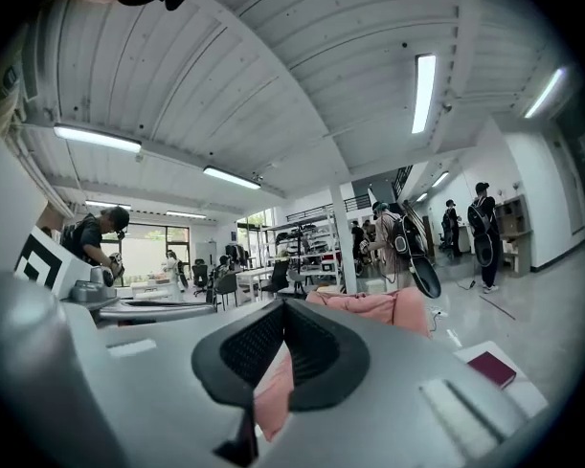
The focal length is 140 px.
1. Ranking the point at (x=218, y=156) and the point at (x=318, y=219) by distance from the camera, which comes out farther?
the point at (x=318, y=219)
2. How much distance separates the camera from the point at (x=254, y=225)? A rough figure will do.
4.7 m
3. I'm wondering how far the point at (x=295, y=224) is from the point at (x=221, y=142). A rough figure will do.
2.3 m
4. What's the depth of the point at (x=301, y=277) in this frame? A rough figure will do.
2.7 m
5. Which is closer: the point at (x=271, y=287), the point at (x=221, y=142)?
the point at (x=221, y=142)
